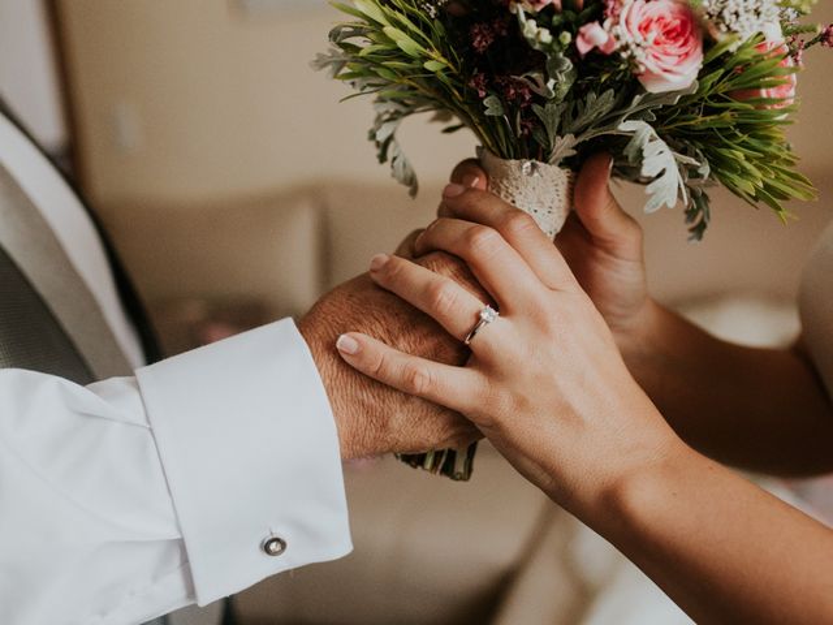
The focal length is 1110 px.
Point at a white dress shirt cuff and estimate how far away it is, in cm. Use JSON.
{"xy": [249, 458], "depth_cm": 47.1}
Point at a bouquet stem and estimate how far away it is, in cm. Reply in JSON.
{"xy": [551, 218], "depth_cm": 53.7}
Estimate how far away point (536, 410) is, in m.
0.48
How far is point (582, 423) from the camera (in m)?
0.48
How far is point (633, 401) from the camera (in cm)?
49.4
